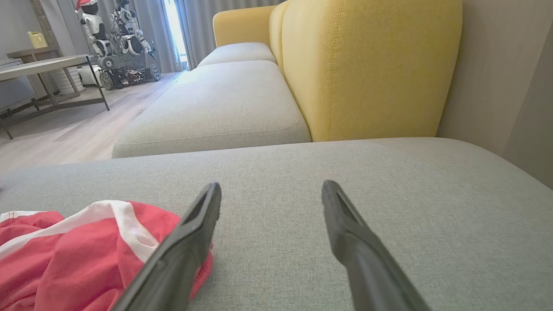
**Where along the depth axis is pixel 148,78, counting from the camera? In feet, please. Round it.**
The distance from the camera to pixel 148,78 is 10 feet.

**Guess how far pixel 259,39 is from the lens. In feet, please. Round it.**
From the look of it, pixel 259,39 is 9 feet from the camera.

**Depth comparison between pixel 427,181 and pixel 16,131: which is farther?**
When pixel 427,181 and pixel 16,131 are compared by camera distance, the farther is pixel 16,131.

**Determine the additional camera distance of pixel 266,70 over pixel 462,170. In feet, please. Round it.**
The difference in camera distance, pixel 266,70 minus pixel 462,170, is 3 feet.

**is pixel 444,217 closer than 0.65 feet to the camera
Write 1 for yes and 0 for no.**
0

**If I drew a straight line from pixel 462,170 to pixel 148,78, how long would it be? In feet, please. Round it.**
Pixel 462,170 and pixel 148,78 are 11 feet apart.

